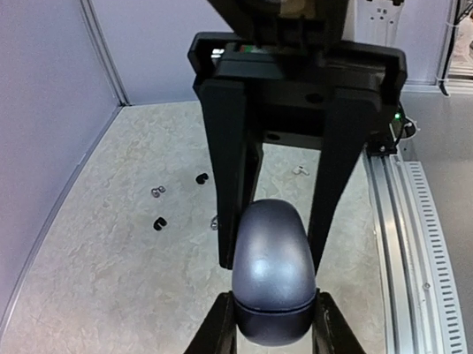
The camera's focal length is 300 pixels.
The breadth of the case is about 1.0 inches.
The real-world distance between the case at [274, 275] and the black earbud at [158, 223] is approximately 20.5 inches.
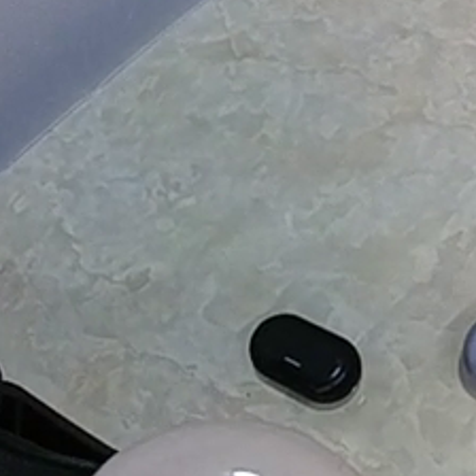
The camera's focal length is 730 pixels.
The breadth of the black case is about 1.6 inches.
